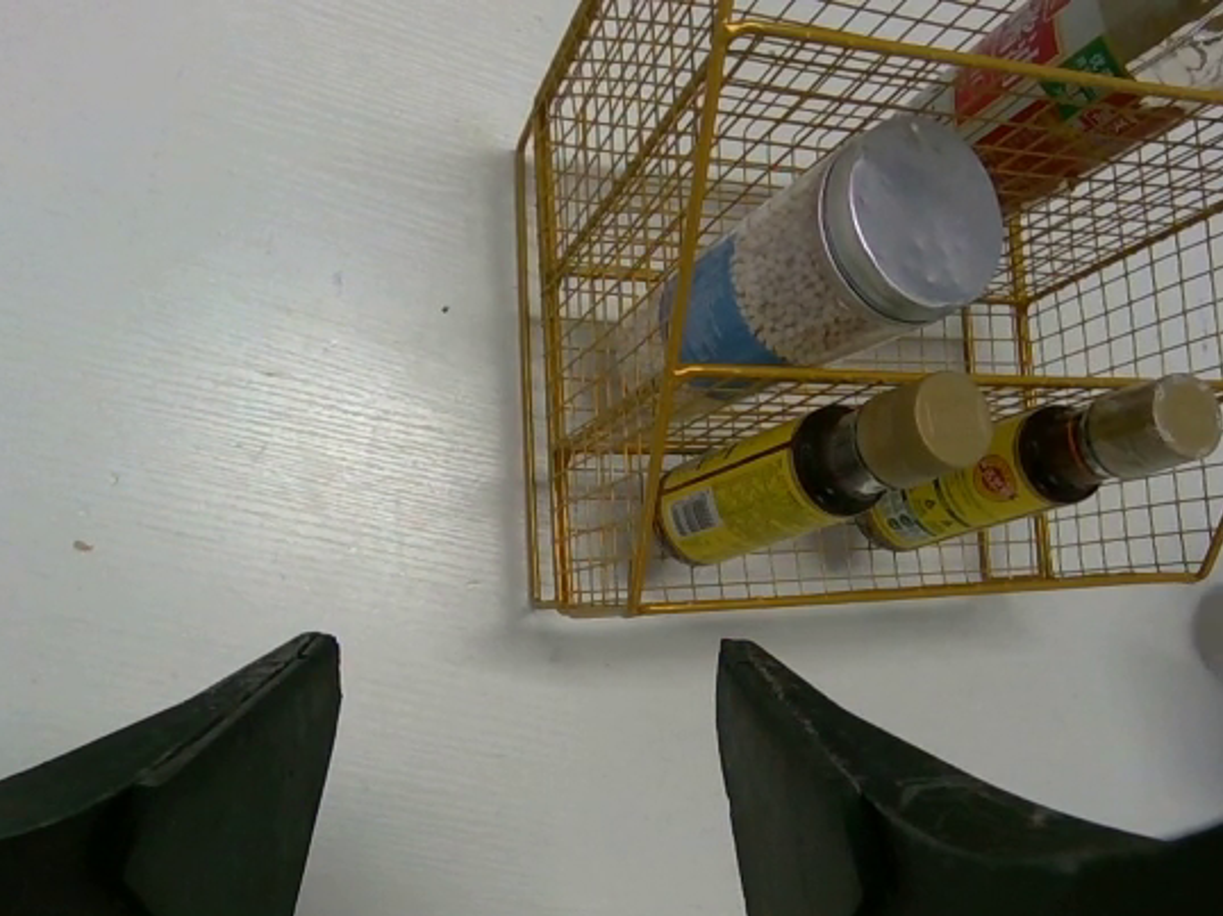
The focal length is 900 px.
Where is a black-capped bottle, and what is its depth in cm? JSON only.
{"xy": [1055, 453], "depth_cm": 30.6}
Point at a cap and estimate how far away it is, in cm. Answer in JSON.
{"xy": [924, 430], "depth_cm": 24.2}
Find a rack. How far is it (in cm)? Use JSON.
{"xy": [680, 112], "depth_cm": 25.5}
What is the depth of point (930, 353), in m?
0.476
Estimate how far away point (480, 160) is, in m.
0.412
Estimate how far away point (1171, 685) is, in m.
0.509
